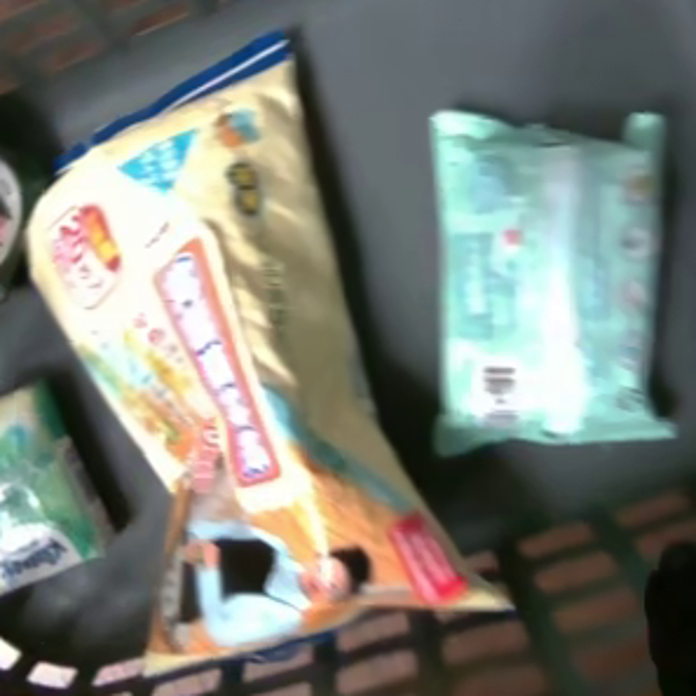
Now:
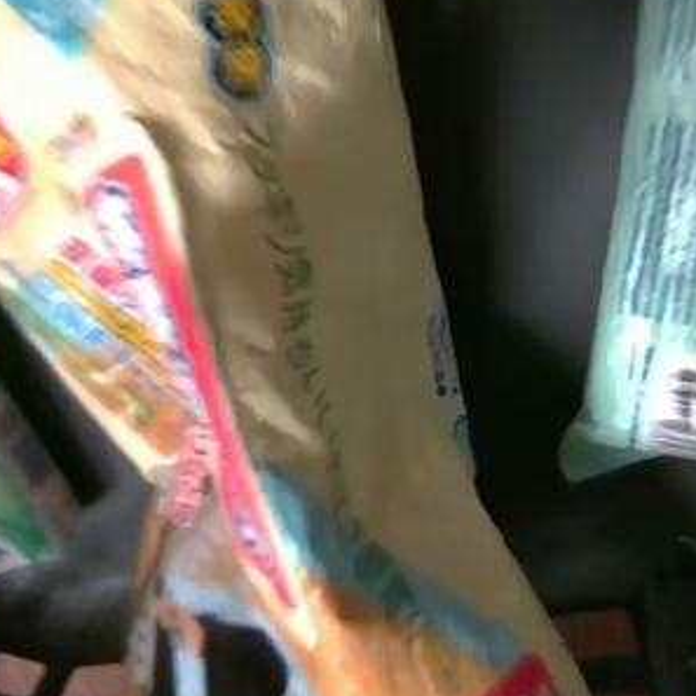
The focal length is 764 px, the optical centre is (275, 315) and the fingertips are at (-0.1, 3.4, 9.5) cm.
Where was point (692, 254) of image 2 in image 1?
[481, 301]
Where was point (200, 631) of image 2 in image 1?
[216, 551]
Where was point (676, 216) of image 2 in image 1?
[470, 282]
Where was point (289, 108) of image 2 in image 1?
[270, 222]
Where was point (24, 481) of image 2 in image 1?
[83, 496]
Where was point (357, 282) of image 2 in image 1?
[308, 311]
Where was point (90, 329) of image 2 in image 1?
[142, 374]
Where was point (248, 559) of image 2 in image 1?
[247, 490]
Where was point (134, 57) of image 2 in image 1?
[196, 195]
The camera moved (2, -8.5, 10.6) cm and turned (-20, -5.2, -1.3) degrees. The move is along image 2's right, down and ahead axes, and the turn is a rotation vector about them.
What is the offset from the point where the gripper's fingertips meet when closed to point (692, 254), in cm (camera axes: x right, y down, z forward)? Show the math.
In image 1: (481, 301)
Lens distortion: small
With the camera's turn undone = (481, 301) rotated by (20, 5.2, 1.3) degrees = (580, 22)
Shift in y = 22 - 254 = -232 px
Pixels from centre = 22 - 315 = -293 px
Depth = (focal length * move down - pixels from centre * move ahead) / shift = (764 * (-8.5) - (-293) * 10.6) / (-232) = (-6494 - (-3105.8)) / (-232) = -3388.2 / (-232) = 14.6 cm
Right of the camera = (x - centre x) * depth / focal length = (692 - 275) * 14.6 / 764 = 8.0 cm
Down from the camera = (y - centre y) * depth / focal length = (254 - 315) * 14.6 / 764 = -1.2 cm
From the fingertips = (right, down, depth) - fingertips = (8.0, -1.2, 14.6) - (-0.1, 3.4, 9.5) = (8.1, -4.6, 5.1) cm
Would closing now pinch that exact spot? no
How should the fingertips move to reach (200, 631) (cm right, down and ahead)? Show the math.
In image 1: (216, 551)
Lens distortion: small
With the camera's turn undone = (216, 551) rotated by (20, 5.2, 1.3) degrees = (285, 276)
Shift in y = 276 - 631 = -355 px
Pixels from centre = 276 - 315 = -39 px
Depth = (focal length * move down - pixels from centre * move ahead) / shift = (764 * (-8.5) - (-39) * 10.6) / (-355) = (-6494 - (-413.4)) / (-355) = -6080.6 / (-355) = 17.1 cm
Right of the camera = (x - centre x) * depth / focal length = (200 - 275) * 17.1 / 764 = -1.7 cm
Down from the camera = (y - centre y) * depth / focal length = (631 - 315) * 17.1 / 764 = 7.1 cm
From the fingertips = (right, down, depth) - fingertips = (-1.7, 7.1, 17.1) - (-0.1, 3.4, 9.5) = (-1.6, 3.7, 7.6) cm
Would closing now pinch that exact spot? no
